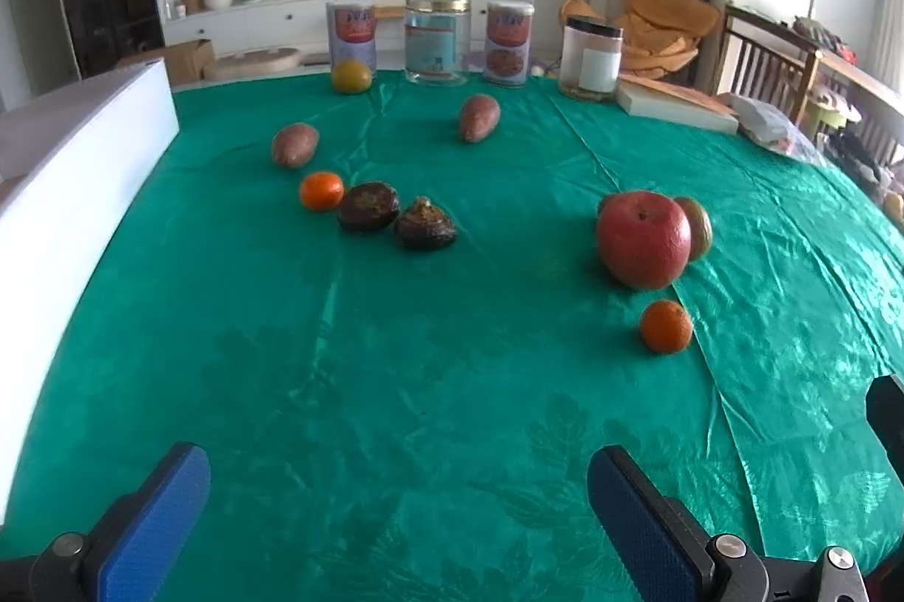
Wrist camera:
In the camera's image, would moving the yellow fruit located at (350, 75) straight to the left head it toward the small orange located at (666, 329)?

no

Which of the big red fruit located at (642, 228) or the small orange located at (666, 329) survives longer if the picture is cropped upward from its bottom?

the big red fruit

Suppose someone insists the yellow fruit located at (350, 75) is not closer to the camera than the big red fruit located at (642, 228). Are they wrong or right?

right

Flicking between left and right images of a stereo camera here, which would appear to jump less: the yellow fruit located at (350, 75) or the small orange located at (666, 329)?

the yellow fruit

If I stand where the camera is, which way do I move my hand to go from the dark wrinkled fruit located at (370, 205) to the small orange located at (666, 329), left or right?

right

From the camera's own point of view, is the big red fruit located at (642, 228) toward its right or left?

right

